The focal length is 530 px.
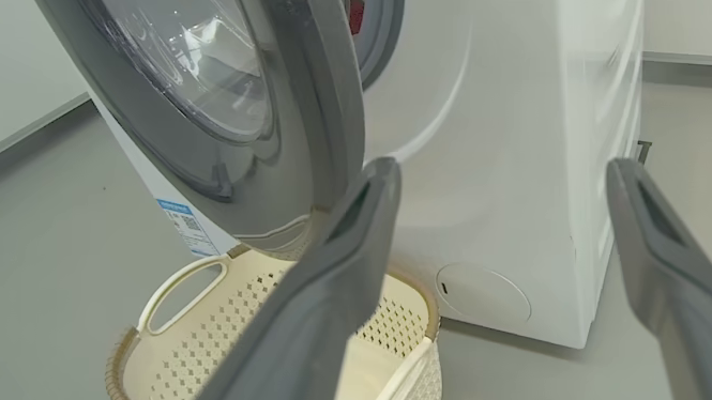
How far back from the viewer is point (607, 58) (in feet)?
1.505

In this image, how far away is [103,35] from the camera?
573 mm

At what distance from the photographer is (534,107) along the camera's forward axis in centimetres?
38.1

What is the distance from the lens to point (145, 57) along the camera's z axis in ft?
1.919

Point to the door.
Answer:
(302, 61)

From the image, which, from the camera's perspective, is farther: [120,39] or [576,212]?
[120,39]

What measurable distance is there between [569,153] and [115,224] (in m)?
0.866

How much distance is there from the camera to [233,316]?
0.647 m

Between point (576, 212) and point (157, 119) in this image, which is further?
point (157, 119)

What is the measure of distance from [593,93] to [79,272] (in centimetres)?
84.4

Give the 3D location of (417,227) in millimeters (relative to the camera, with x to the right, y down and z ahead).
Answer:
(61, 27, 542)

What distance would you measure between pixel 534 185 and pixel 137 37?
424mm

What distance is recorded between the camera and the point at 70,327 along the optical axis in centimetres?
85.2

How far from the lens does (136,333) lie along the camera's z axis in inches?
22.23

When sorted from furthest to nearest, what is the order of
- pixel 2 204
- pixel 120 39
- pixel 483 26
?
pixel 2 204 → pixel 120 39 → pixel 483 26

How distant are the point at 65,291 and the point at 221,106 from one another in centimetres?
51.6

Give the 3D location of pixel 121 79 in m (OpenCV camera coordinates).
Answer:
(-0.229, -0.122, 0.586)

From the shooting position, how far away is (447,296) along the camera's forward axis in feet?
1.965
